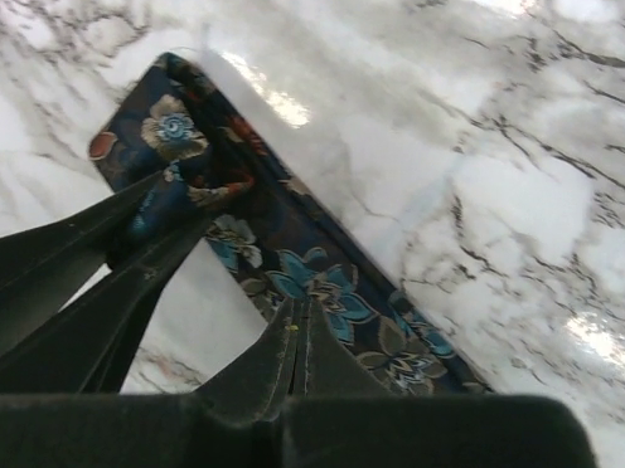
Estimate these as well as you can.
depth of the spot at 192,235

15.1 centimetres

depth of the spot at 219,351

22.2 centimetres

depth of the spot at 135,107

16.5 centimetres

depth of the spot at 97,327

11.9 centimetres

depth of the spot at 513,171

15.0 centimetres

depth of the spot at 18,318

13.4 centimetres

